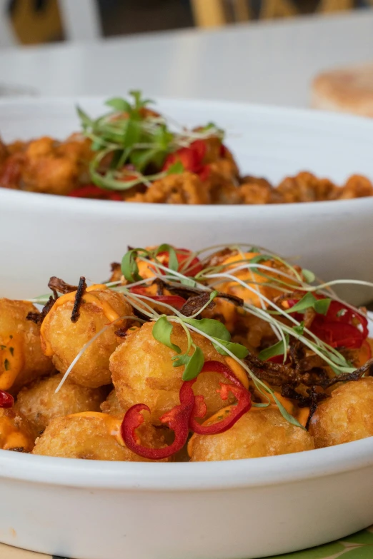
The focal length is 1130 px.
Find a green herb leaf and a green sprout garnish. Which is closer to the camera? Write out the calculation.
Green herb leaf: at (310, 304), depth ≈ 40.1 cm
Green sprout garnish: at (135, 143), depth ≈ 58.6 cm
Depths: 40.1 < 58.6
Closer: green herb leaf
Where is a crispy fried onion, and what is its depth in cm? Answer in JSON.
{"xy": [78, 299], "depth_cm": 37.6}
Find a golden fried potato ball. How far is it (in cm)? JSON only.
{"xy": [93, 438], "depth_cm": 35.7}
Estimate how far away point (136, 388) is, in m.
0.361
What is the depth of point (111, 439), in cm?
35.9
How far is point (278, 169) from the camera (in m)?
0.675
